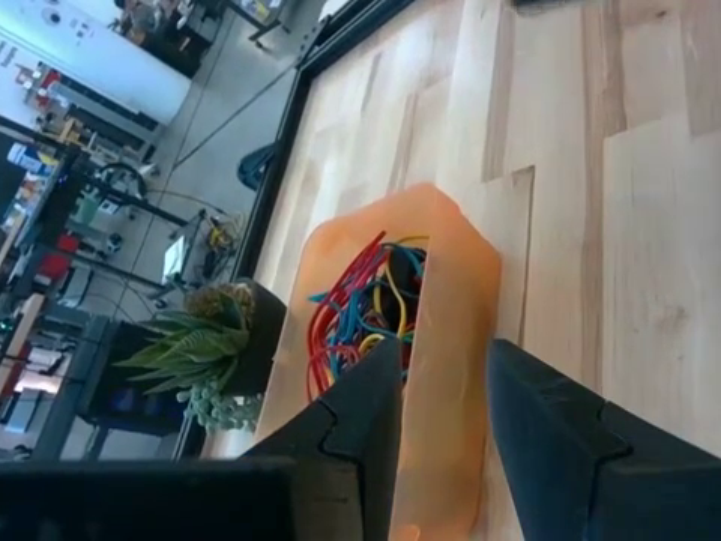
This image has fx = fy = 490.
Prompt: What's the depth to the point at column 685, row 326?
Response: Around 19.4 cm.

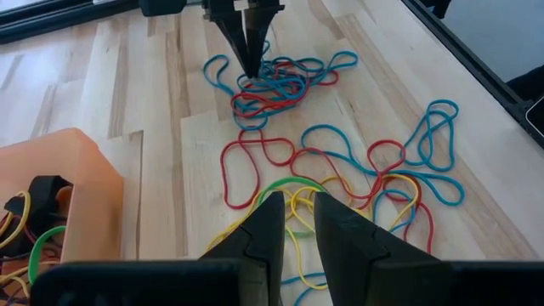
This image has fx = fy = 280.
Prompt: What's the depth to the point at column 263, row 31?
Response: Around 28.1 cm.

